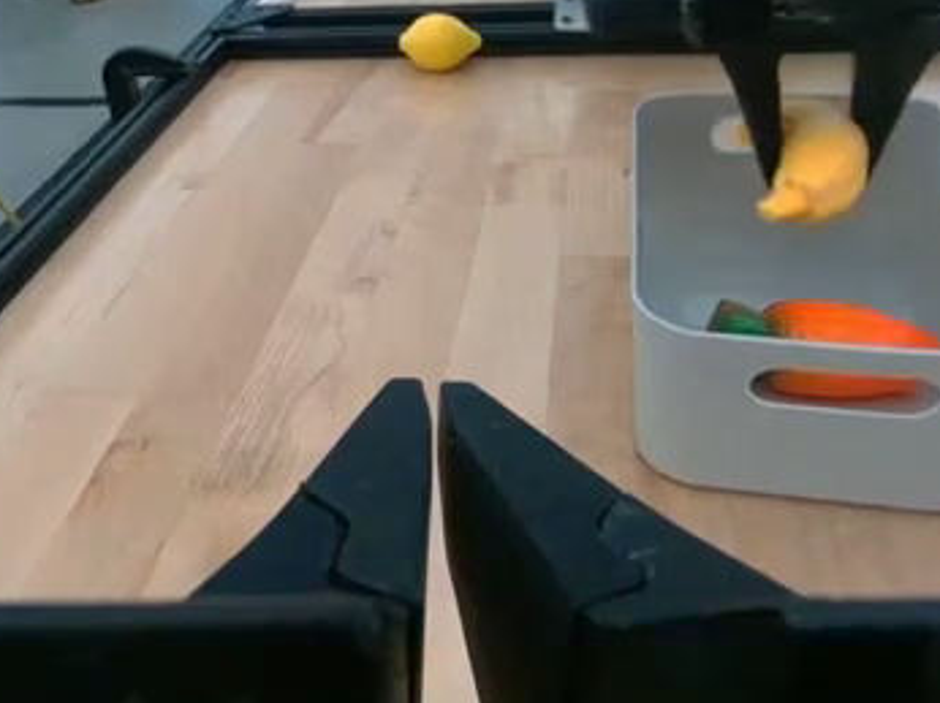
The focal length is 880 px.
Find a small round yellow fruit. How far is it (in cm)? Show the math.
Pixel: (438, 39)
Edges: (415, 18), (461, 65)
Apparent size = sqrt((461 - 415)^2 + (65 - 18)^2) = 66 px
Actual size: about 5.2 cm
Distance from the camera = focal length * actual size / apparent size = 880 * 5.2 / 66 = 69.3 cm
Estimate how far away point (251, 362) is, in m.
0.44
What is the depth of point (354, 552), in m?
0.07
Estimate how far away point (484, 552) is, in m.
0.08
